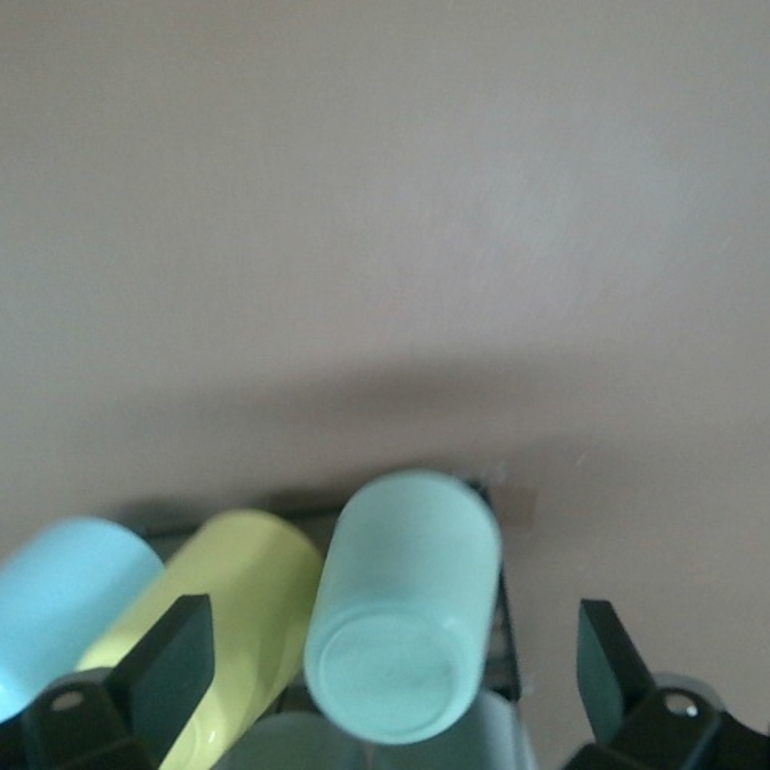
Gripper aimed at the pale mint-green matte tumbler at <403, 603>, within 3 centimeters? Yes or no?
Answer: Yes.
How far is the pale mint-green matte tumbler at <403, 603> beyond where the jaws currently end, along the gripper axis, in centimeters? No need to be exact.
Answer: 3
